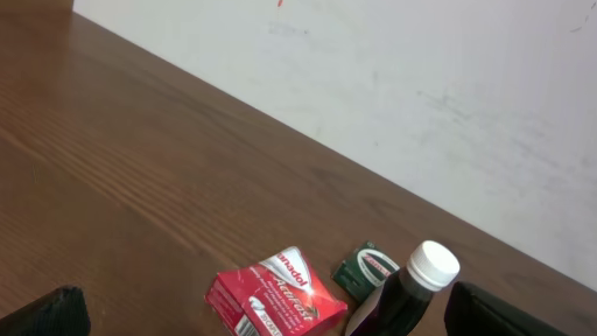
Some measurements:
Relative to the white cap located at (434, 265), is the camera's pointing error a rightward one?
No
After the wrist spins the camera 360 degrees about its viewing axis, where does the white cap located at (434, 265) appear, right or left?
Right
